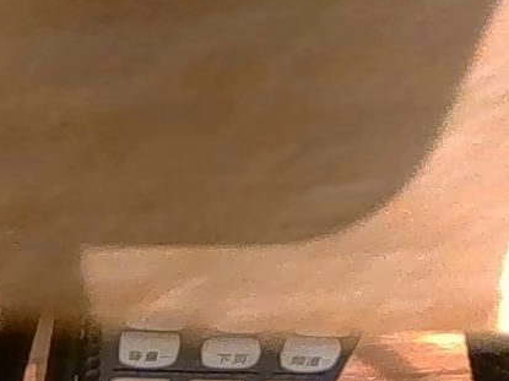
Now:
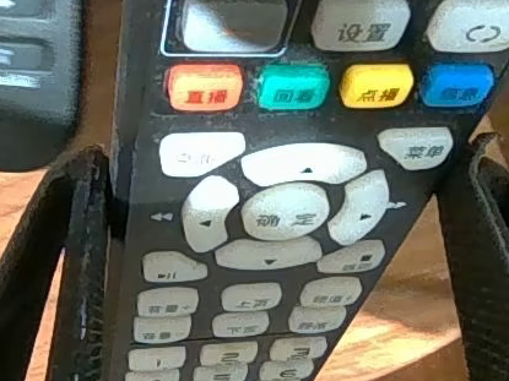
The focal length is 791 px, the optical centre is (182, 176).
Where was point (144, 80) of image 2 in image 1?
moved
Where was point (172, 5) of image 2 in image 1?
moved
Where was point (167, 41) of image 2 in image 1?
moved
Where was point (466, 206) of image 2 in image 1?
on the gripper
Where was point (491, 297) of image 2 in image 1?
on the gripper
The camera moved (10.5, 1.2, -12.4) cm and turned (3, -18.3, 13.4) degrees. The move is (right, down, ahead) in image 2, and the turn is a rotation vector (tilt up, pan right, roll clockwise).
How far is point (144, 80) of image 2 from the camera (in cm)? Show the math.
Match in image 1: it moved, so can't triangulate
Depth by eye ≈ 8.8 cm
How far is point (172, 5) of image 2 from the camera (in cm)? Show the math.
Match in image 1: it moved, so can't triangulate
Depth by eye ≈ 8.2 cm
